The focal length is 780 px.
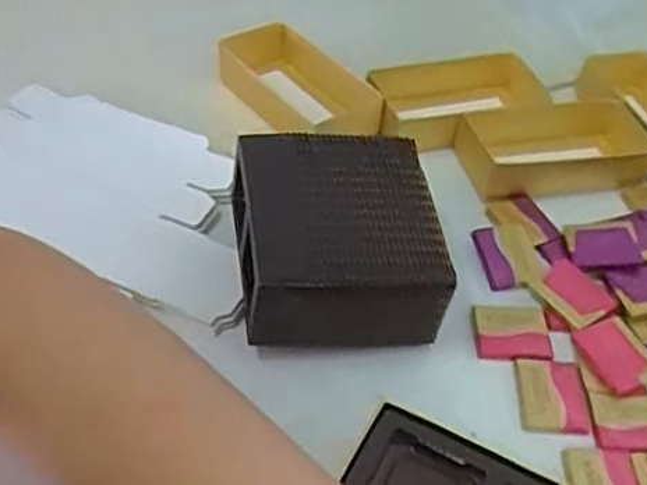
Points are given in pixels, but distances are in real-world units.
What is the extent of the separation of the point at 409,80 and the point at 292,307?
0.233 m

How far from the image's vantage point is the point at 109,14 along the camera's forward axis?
679 millimetres

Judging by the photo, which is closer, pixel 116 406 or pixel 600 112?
pixel 116 406

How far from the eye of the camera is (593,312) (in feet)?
1.354

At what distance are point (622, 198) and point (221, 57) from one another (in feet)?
0.929

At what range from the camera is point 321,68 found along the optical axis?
560 millimetres

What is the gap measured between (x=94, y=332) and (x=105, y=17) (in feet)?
1.603

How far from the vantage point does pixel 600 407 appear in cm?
37.8

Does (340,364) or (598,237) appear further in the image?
(598,237)

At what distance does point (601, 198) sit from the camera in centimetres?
49.1

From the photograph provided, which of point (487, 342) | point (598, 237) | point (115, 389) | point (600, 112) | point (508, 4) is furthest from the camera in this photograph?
point (508, 4)

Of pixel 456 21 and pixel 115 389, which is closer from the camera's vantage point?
pixel 115 389

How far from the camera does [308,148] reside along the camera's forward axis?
420 mm

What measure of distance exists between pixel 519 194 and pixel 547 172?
0.077 ft

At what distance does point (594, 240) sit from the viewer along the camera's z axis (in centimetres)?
44.5

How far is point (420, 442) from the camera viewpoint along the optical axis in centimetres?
33.1

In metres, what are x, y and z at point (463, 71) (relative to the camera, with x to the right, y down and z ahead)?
(0.097, -0.118, 0.539)

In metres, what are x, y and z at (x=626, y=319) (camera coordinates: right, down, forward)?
(0.161, 0.041, 0.412)

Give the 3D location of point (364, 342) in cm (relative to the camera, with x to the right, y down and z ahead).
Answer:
(2.1, 5.0, 39.0)

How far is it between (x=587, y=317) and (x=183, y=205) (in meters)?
0.232

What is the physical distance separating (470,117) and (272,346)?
0.214 meters

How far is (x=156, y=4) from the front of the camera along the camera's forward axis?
0.698 metres

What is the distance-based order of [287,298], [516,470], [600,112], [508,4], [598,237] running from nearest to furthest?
[516,470] → [287,298] → [598,237] → [600,112] → [508,4]
